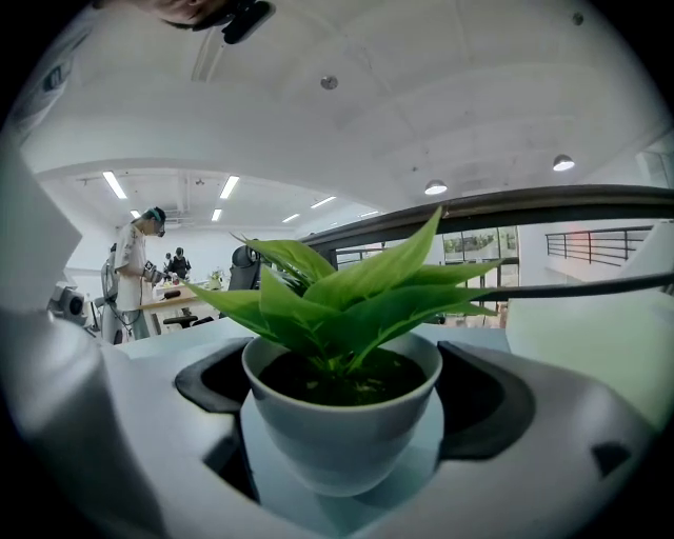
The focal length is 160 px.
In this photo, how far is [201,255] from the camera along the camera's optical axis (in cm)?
519.5

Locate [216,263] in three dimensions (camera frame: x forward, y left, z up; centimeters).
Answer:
(562.3, 515.8, 11.4)

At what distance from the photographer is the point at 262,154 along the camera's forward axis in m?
1.872

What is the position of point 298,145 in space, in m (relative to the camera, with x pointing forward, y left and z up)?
(2.235, 0.701, 2.019)

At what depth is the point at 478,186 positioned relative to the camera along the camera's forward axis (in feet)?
13.959

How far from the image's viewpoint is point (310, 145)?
238.7 centimetres

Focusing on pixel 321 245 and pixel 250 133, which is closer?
pixel 321 245

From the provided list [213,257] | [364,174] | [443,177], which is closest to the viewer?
[364,174]

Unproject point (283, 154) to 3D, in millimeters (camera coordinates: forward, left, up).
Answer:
(2104, 887, 1758)

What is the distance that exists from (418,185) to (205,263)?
339.58 inches

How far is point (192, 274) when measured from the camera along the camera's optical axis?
491.9 cm

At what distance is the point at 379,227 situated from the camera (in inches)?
17.71

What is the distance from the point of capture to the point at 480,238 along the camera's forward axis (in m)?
5.119

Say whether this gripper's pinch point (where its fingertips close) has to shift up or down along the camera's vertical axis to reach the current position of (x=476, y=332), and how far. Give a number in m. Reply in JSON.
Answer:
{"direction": "down", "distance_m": 0.065}

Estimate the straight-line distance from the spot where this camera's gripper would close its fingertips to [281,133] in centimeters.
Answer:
297.7

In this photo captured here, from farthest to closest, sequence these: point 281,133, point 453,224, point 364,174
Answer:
point 364,174 > point 281,133 > point 453,224

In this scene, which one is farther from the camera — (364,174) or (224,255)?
(224,255)

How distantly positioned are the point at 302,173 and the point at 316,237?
2.387m

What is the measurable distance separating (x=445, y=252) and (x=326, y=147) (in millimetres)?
6287

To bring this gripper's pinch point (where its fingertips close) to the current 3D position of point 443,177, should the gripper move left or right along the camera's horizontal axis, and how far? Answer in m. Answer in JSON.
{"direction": "right", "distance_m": 3.386}

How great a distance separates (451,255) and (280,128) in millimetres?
7289

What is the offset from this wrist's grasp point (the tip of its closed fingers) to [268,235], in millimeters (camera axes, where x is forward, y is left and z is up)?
(6913, 3404, 1522)

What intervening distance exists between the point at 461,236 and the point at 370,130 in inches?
219.53

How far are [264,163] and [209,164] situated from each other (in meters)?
0.779

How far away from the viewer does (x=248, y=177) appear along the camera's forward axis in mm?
1876

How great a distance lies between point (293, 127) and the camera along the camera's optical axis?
206.5 cm

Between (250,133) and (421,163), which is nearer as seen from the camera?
(250,133)
